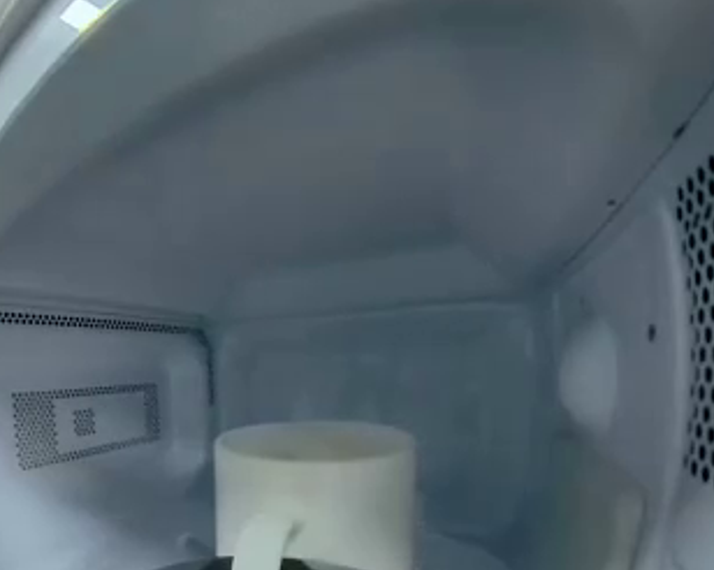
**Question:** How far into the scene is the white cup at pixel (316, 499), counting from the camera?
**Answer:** Around 10.5 cm.

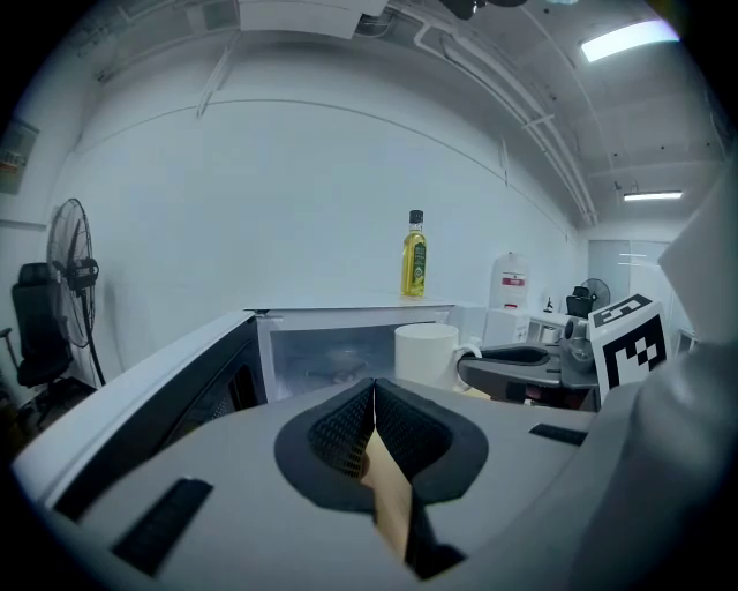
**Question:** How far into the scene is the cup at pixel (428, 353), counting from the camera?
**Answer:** Around 19.0 cm.

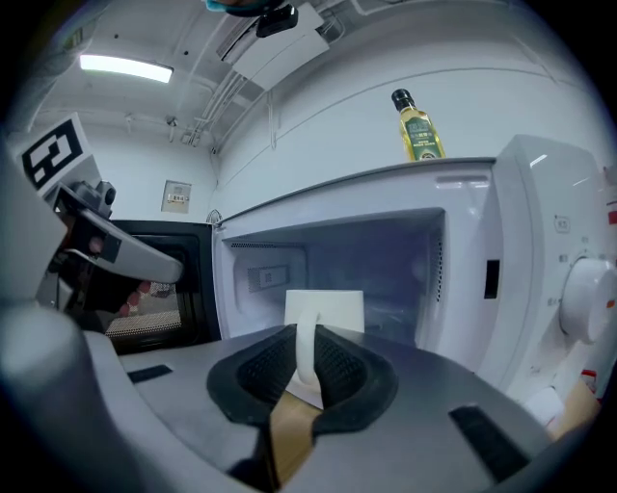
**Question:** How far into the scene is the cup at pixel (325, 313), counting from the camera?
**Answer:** Around 11.7 cm.

